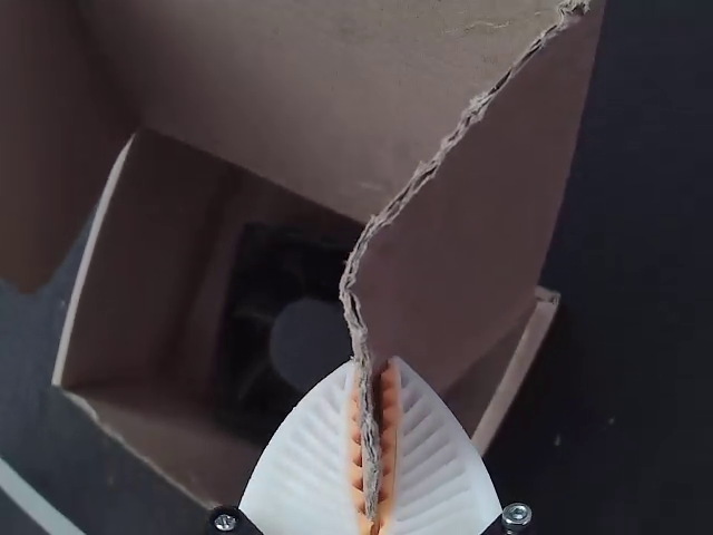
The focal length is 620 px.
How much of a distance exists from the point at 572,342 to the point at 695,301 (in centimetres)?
6.3

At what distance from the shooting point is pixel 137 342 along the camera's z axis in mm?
274

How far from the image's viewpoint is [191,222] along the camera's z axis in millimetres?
280

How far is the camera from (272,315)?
0.268 meters

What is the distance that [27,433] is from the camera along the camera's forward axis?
0.375m

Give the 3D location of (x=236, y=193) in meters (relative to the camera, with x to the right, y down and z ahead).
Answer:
(-0.064, -0.044, 0.300)

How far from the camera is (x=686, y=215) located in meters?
0.240

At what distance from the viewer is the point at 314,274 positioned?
0.263 meters

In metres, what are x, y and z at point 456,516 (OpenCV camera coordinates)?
(0.017, 0.044, 0.106)

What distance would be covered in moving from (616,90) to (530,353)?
13.9 cm

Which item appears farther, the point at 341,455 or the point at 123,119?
the point at 123,119

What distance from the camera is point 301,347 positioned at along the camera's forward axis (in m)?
0.264

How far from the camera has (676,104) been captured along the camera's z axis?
24.1 cm

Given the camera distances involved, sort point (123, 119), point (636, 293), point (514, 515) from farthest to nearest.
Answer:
point (636, 293) > point (123, 119) > point (514, 515)

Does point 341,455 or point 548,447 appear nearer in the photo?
point 341,455

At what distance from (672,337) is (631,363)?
23 mm

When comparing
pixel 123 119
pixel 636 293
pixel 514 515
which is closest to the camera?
pixel 514 515

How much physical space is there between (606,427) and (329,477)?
0.180 m

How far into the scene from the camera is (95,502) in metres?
0.351

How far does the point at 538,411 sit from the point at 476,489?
0.529ft

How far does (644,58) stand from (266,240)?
199 millimetres

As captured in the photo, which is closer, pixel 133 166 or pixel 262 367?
pixel 133 166

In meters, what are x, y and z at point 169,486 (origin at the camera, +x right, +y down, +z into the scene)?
(-0.115, 0.122, 0.328)
